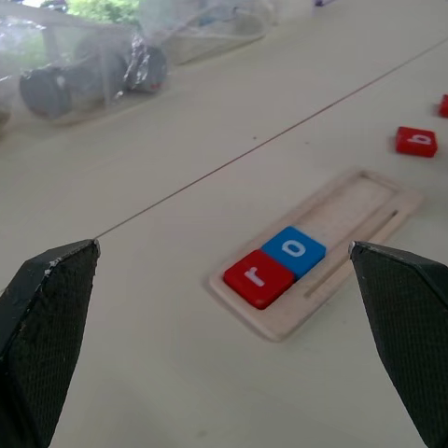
Input: The blue block seen at (291,247) less wide than 10 millimeters?
Output: No.
Input: How far into the scene is the blue block seen at (291,247), counting from the camera? No need to be exact.
Output: 226 millimeters.
